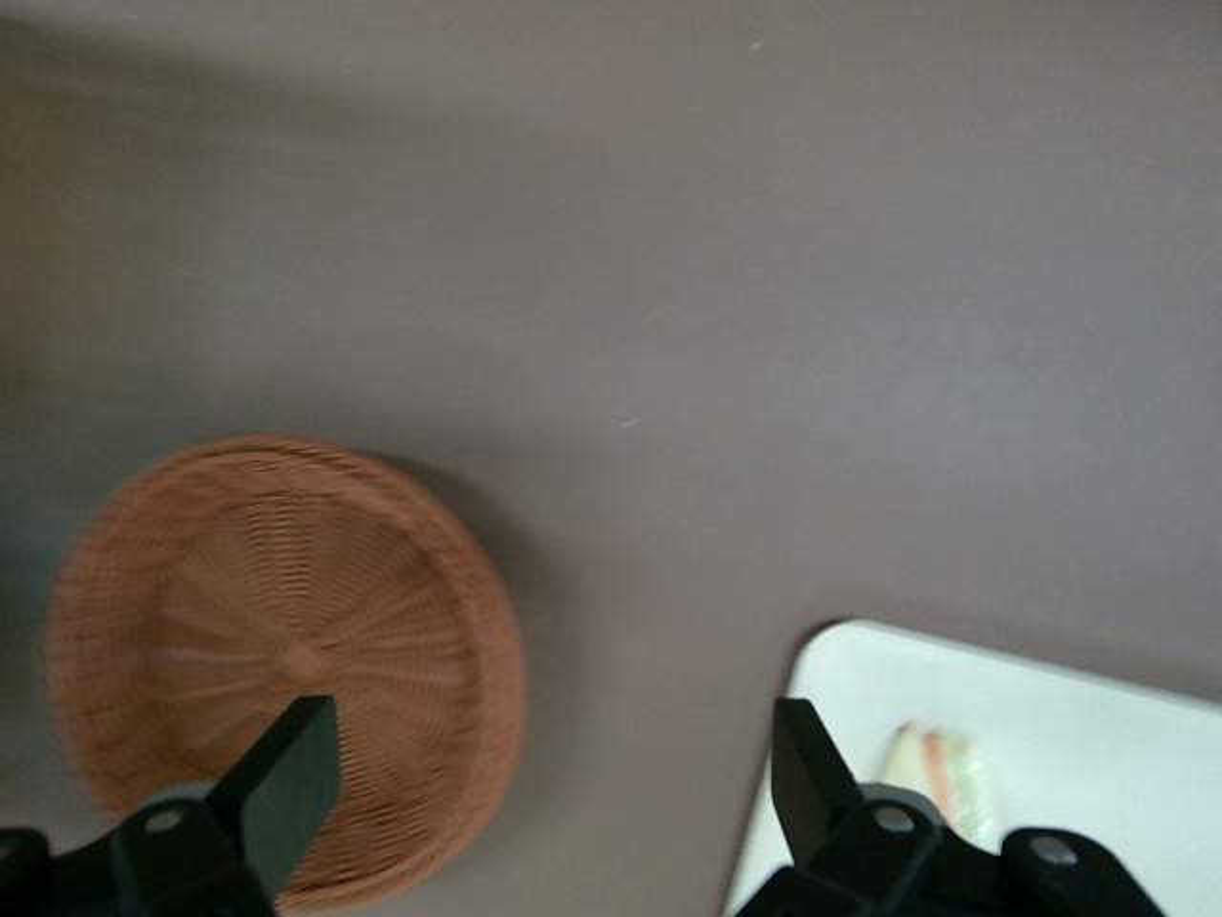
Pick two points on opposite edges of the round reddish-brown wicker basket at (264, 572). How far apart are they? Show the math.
True size ≈ 29.2 cm
Edges: (76, 544), (509, 780)
Size in the image = √((509 − 76)² + (780 − 544)²) = 493 px
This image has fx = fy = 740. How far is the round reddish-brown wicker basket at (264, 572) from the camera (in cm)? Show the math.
Depth = focal length × true size ÷ size in the image = 740 × 29.2 ÷ 493 = 43.8 cm
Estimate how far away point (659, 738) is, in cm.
48.2
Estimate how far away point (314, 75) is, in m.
0.449
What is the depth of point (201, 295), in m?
0.470
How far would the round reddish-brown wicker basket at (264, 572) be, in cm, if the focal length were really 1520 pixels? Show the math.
Depth = focal length × true size ÷ size in the image = 1520 × 29.2 ÷ 493 = 90.0 cm
